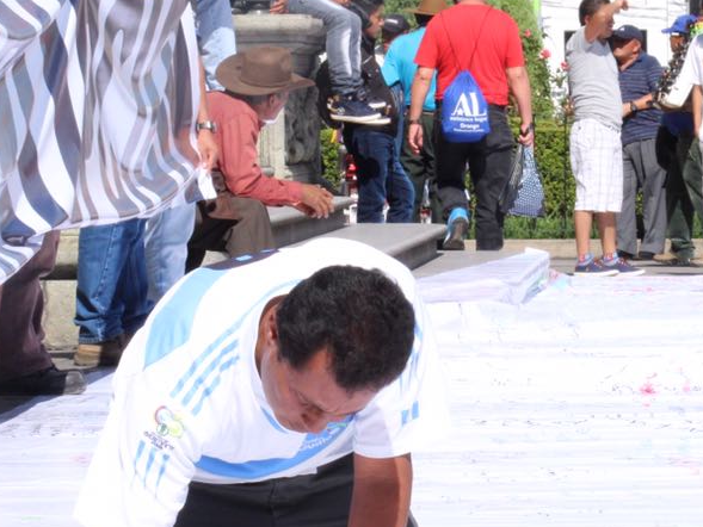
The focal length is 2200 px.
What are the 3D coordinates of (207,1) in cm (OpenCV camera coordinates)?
(-72, -132, 1114)

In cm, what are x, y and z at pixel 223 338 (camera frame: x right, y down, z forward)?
(-21, 12, 362)

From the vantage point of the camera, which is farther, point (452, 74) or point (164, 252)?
point (452, 74)

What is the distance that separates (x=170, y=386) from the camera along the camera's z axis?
359 centimetres

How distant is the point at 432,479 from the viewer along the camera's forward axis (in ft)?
21.0

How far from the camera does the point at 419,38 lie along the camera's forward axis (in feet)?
54.7

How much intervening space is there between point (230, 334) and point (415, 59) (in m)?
11.4

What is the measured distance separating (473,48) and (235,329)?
36.1 ft

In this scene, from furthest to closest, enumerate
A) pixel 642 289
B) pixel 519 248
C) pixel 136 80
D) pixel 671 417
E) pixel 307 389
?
1. pixel 519 248
2. pixel 642 289
3. pixel 136 80
4. pixel 671 417
5. pixel 307 389

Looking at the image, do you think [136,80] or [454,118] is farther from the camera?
[454,118]

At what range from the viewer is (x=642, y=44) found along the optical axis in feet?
54.3

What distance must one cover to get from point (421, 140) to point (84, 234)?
6491mm

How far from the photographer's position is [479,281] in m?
11.4

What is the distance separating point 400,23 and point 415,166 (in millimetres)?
1773

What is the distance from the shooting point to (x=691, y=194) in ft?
53.2

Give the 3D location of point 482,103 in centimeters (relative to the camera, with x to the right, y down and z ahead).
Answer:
(86, -106, 1449)

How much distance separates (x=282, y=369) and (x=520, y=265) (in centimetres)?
937

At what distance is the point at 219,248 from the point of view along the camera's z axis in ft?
32.5

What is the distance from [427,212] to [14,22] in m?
10.8

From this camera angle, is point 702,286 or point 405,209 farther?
point 405,209

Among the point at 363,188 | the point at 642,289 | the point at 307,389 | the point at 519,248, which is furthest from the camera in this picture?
the point at 519,248

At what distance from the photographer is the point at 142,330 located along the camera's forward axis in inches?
147

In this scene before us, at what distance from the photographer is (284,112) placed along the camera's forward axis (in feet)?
46.6
